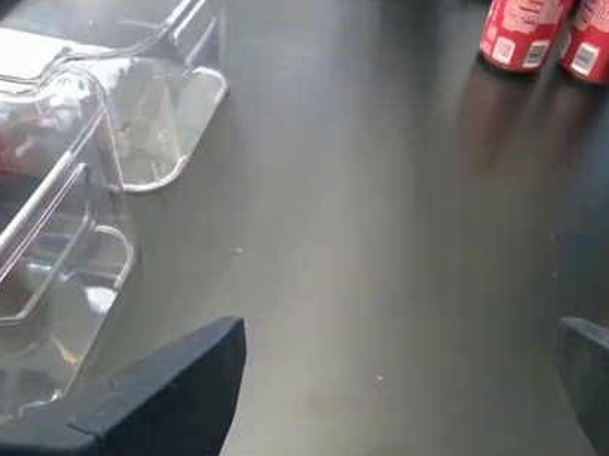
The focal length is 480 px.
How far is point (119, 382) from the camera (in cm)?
7.4
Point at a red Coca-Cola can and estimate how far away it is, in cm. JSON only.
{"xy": [520, 42], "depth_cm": 41.0}
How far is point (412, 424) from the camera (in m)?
0.245
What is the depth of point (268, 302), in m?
0.277
